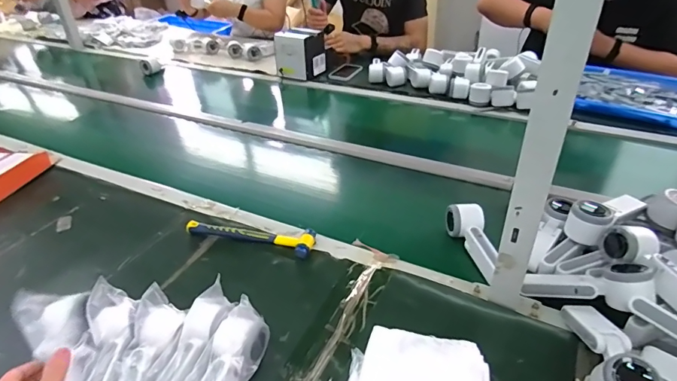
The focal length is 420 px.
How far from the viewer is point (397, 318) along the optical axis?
60.7 cm

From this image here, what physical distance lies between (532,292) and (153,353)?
52.9 centimetres

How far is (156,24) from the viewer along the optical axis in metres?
2.04

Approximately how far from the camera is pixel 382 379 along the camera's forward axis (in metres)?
0.50

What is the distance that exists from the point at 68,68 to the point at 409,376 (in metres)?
2.67

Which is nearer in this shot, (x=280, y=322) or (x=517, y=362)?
(x=517, y=362)

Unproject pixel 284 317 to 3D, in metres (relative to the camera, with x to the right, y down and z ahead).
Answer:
(-0.080, 0.189, 0.631)

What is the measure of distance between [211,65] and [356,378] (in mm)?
1476

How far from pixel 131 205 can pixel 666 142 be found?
1243 mm

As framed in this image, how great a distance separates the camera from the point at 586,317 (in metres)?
0.56

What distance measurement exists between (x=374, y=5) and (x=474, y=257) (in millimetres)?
1298

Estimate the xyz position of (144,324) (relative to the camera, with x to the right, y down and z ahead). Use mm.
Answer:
(-257, 177, 559)

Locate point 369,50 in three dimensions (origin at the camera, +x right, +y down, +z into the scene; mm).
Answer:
(118, -530, 1595)

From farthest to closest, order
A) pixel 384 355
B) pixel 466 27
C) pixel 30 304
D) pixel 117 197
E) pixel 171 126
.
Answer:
pixel 466 27 → pixel 171 126 → pixel 117 197 → pixel 30 304 → pixel 384 355

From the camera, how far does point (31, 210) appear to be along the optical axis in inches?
34.65

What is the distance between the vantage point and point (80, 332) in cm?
56.1

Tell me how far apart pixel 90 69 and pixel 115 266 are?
1.58 meters

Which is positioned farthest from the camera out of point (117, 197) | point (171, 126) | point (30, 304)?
point (171, 126)

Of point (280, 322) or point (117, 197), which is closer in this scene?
point (280, 322)

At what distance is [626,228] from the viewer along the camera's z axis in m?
0.62

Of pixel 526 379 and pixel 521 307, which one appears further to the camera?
pixel 521 307

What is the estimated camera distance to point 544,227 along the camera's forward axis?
72.5 cm

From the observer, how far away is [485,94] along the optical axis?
120.4 centimetres
